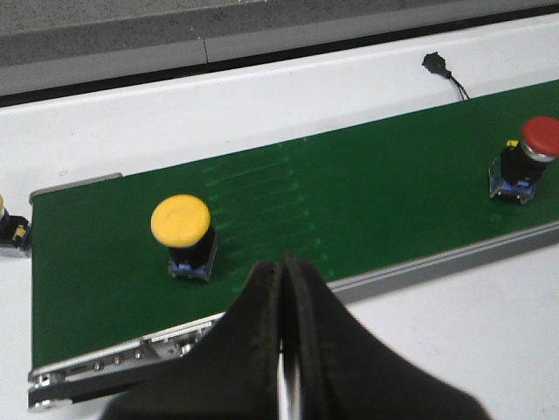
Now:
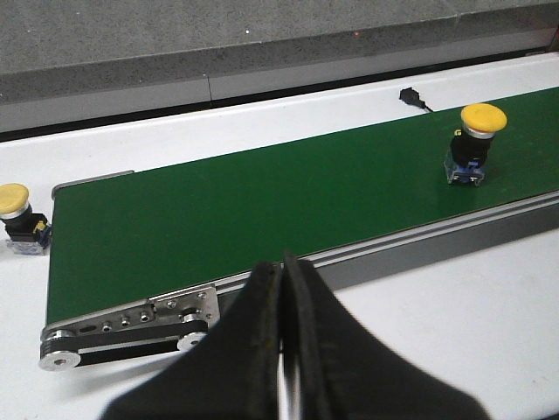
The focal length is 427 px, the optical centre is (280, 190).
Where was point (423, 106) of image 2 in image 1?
[448, 76]
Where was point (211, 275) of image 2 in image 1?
[211, 309]
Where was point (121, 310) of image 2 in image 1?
[114, 352]
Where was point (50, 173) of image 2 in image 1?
[28, 155]
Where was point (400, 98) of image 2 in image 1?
[423, 64]
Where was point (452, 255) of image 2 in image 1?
[470, 267]
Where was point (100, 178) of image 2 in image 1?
[83, 182]
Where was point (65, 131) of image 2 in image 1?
[41, 100]
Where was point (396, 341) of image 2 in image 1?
hidden
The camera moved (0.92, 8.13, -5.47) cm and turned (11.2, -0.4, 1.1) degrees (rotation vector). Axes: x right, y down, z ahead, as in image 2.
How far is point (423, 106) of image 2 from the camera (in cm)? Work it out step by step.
In image 1: (448, 76)
Lens distortion: small
Without the rotation = (448, 76) rotated by (-11.2, 0.4, -1.1) degrees = (445, 159)
Shift in y = 159 − 106 = 53 px
Pixels from centre = 159 − 190 = -31 px
Depth = (focal length × move down − pixels from centre × move ahead) ÷ shift = (427 × 8.13 − (-31) × (-5.47)) ÷ 53 = (3471.51 − 169.57) ÷ 53 = 3301.94 ÷ 53 = 62.3 cm
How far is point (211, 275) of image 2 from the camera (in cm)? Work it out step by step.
In image 1: (211, 309)
Lens distortion: small
Without the rotation = (211, 309) rotated by (-11.2, 0.4, -1.1) degrees = (212, 407)
Shift in y = 407 − 275 = 132 px
Pixels from centre = 407 − 190 = 217 px
Depth = (focal length × move down − pixels from centre × move ahead) ÷ shift = (427 × 8.13 − 217 × (-5.47)) ÷ 132 = (3471.51 − (-1186.99)) ÷ 132 = 4658.5 ÷ 132 = 35.3 cm
